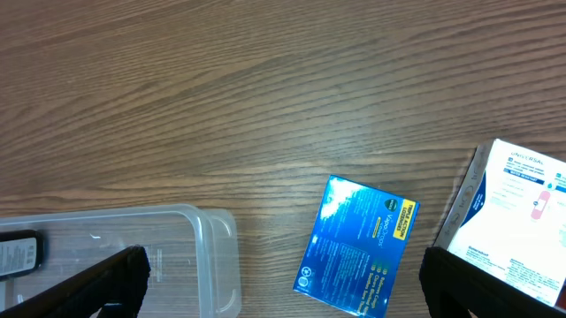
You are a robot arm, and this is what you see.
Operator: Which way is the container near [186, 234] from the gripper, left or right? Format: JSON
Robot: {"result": "left"}
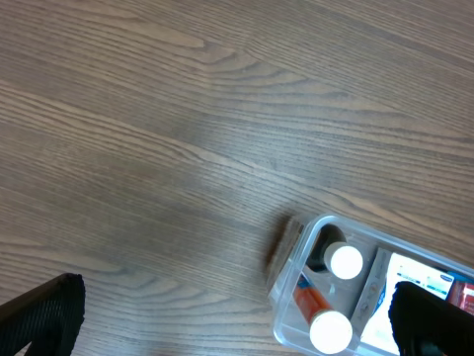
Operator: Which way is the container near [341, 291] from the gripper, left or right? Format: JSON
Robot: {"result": "right"}
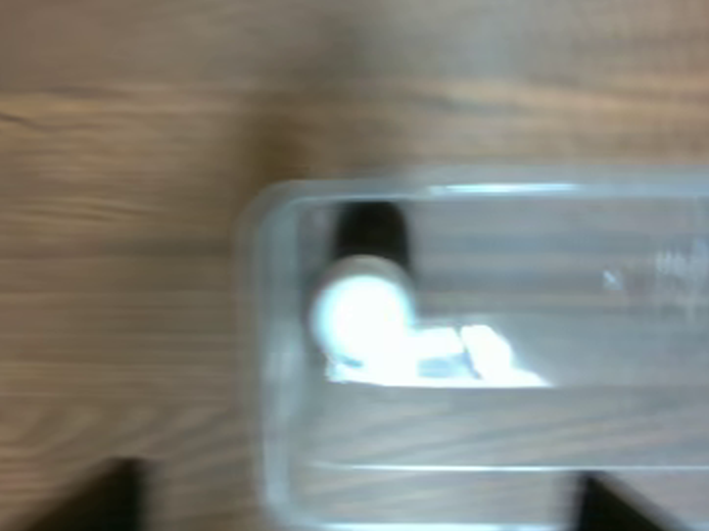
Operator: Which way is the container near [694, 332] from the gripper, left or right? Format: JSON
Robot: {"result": "right"}
